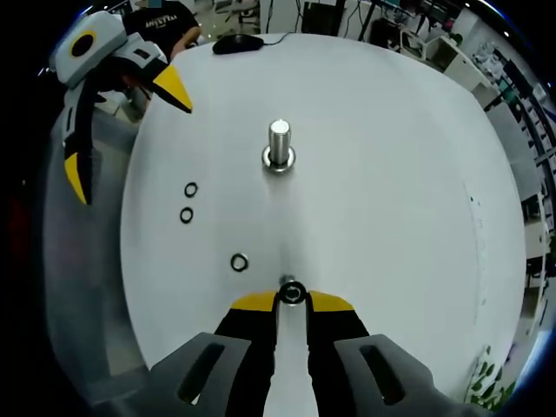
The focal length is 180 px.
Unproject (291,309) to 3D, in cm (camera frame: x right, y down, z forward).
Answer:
(0.7, 9.7, 16.7)

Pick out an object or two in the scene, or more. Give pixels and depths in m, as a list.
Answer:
- small washer (292, 293): 0.124 m

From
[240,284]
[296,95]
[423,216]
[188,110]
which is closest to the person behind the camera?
[188,110]

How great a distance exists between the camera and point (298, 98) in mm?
229

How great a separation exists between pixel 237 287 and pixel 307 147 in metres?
0.17

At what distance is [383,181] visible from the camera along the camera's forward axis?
0.20 metres

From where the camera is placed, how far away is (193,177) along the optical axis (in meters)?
0.20

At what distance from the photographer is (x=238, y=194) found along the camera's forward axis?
193 mm

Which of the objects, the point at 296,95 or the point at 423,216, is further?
the point at 296,95

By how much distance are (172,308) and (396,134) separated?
38.0 centimetres

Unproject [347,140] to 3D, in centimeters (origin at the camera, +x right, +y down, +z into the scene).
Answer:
(8.0, -9.3, 21.5)

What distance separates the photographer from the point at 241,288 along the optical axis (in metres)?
0.17

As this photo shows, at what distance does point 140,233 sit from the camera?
0.18 m

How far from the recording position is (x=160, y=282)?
0.17 meters

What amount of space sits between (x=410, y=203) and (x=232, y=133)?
0.25 metres

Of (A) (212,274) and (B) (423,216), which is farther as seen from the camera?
(B) (423,216)

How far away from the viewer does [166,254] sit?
0.572 feet

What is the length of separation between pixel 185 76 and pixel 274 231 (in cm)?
34.1
